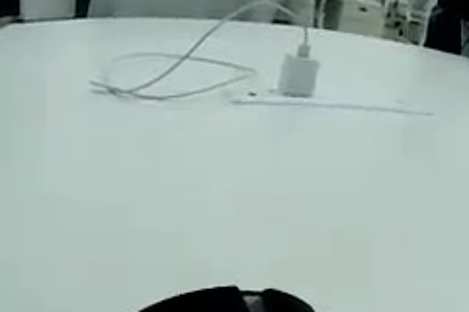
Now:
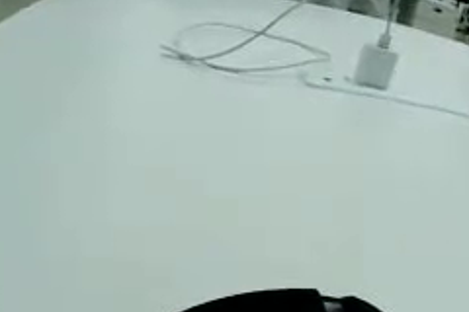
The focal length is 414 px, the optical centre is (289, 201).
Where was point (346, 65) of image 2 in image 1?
[271, 78]
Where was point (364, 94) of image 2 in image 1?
[291, 104]
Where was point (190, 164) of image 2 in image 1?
[128, 193]
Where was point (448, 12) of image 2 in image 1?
[374, 10]
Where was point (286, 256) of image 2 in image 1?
[225, 267]
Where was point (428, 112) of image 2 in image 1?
[355, 112]
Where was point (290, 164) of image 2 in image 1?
[222, 181]
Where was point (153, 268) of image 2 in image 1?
[105, 293]
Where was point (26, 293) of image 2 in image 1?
out of view
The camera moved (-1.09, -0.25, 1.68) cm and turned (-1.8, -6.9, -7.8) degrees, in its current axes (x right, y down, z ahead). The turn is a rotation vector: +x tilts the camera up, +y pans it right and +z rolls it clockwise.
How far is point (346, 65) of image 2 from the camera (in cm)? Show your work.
Same point in image 1: (271, 78)
Lens distortion: too large to triangulate
Depth by eye ≈ 55.2 cm
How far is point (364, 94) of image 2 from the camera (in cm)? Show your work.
Same point in image 1: (291, 104)
Lens distortion: small
Without the rotation = (291, 104) rotated by (1.8, 6.9, 7.8) degrees = (356, 94)
Disparity in x = 356 - 364 = -8 px, too small to triangulate
Depth by eye ≈ 46.8 cm
